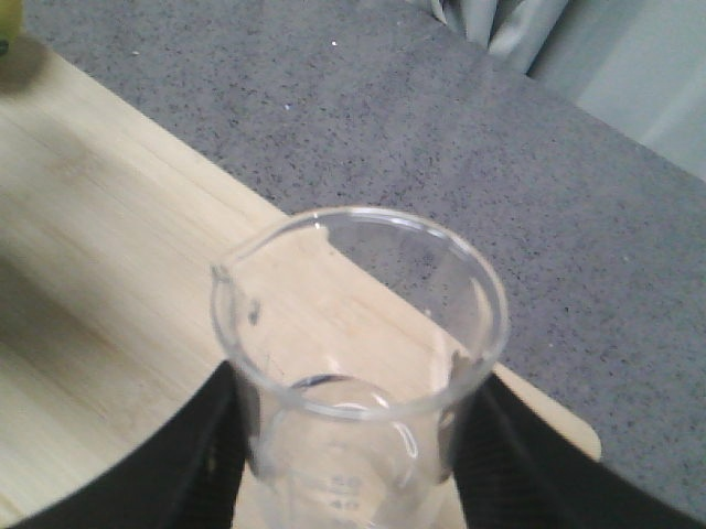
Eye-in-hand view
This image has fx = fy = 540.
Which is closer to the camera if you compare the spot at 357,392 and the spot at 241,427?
The spot at 241,427
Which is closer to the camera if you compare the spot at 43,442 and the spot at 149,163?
The spot at 43,442
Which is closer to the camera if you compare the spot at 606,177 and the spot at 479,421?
The spot at 479,421
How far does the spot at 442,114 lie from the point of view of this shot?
Roughly 39.2 centimetres
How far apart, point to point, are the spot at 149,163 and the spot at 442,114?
Roughly 22.3 centimetres
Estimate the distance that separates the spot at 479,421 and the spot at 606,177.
Roughly 36.0 centimetres
